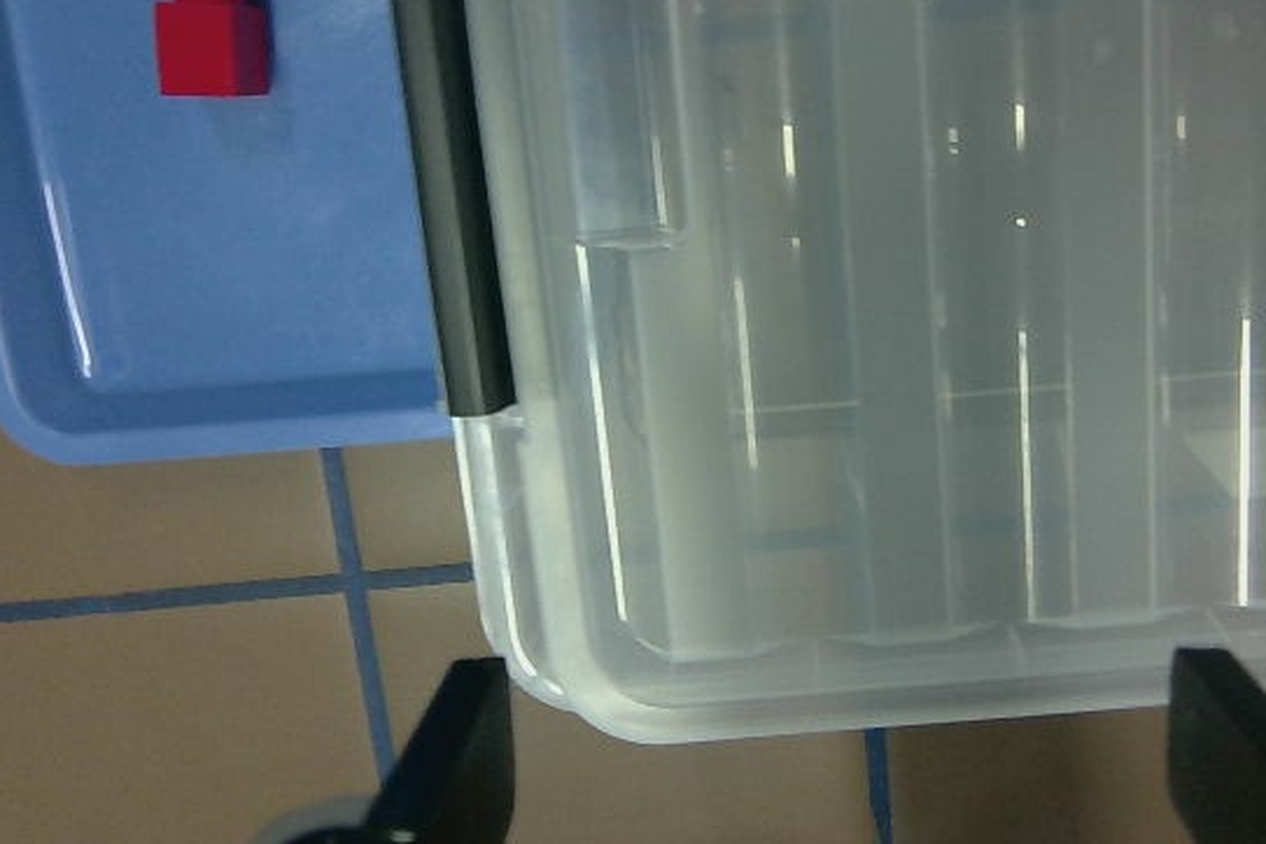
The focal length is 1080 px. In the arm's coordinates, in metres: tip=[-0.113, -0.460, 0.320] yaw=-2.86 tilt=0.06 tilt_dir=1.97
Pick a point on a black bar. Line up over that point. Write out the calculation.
Black bar: pixel (437, 101)
Spot straight below the gripper: (777, 291)
Gap right in the picture: about -0.094 m
Gap up in the picture: about 0.085 m
Picture right, in the arm's axes = (cos(yaw), sin(yaw)) = (cos(-2.86), sin(-2.86)) = (-0.961, -0.278)
Picture up, in the arm's axes = (-sin(yaw), cos(yaw)) = (0.278, -0.961)
Move = gap right * picture right + gap up * picture up = -0.094 * (-0.961, -0.278) + 0.085 * (0.278, -0.961) = (0.114, -0.056) m
Goal = tip + move = (-0.113, -0.460) + (0.114, -0.056) = (0.001, -0.516) m
Length of the move = sqrt(0.114^2 + (-0.056)^2) = 0.127 m
Lined up to begin with (within 0.02 m)? 0.127 >= 0.02, so no
